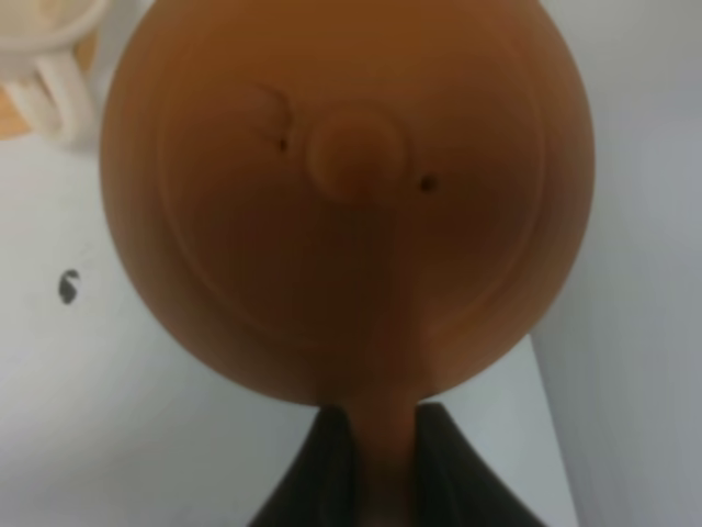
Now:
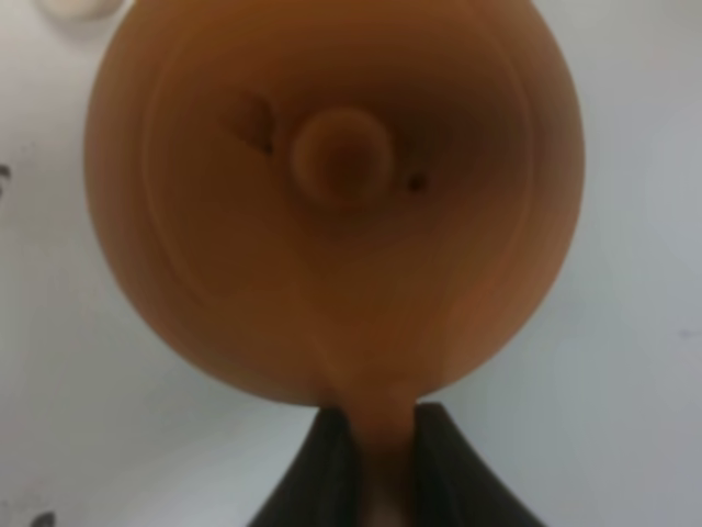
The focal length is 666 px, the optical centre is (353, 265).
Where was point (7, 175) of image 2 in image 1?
[77, 277]
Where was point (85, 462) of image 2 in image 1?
[219, 484]
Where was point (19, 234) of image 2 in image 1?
[103, 317]
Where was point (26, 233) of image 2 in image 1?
[109, 314]
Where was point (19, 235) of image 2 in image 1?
[103, 317]
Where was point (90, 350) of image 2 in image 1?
[193, 392]
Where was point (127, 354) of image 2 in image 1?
[227, 386]
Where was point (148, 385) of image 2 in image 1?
[255, 408]
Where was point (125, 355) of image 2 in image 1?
[225, 388]
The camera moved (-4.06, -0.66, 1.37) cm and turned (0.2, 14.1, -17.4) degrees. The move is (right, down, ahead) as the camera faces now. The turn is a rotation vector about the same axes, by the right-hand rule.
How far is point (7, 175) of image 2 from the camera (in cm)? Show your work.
Same point in image 1: (77, 277)
Lens distortion: small
Without the rotation = (77, 277) rotated by (-0.2, -14.1, 17.4) degrees = (-128, 159)
Shift in x = -128 - 7 = -135 px
Pixels from centre = -128 - 353 = -481 px
Depth = (focal length * move right - pixels from centre * move ahead) / shift = (666 * (-4.06) - (-481) * 1.37) / (-135) = (-2703.96 - (-658.97)) / (-135) = -2044.99 / (-135) = 15.1 cm
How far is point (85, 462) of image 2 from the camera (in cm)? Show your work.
Same point in image 1: (219, 484)
Lens distortion: small
Without the rotation = (219, 484) rotated by (-0.2, -14.1, 17.4) degrees = (-31, 427)
Shift in x = -31 - 85 = -116 px
Pixels from centre = -31 - 353 = -384 px
Depth = (focal length * move right - pixels from centre * move ahead) / shift = (666 * (-4.06) - (-384) * 1.37) / (-116) = (-2703.96 - (-526.08)) / (-116) = -2177.88 / (-116) = 18.8 cm
